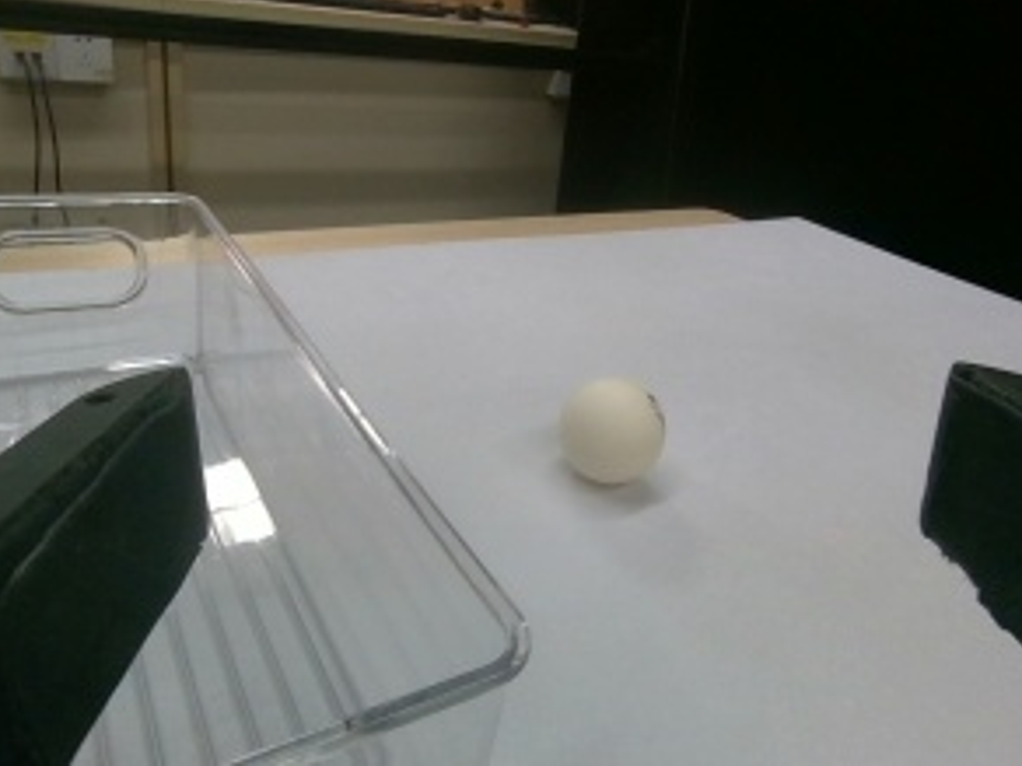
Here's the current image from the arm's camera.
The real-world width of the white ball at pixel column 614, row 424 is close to 37mm.
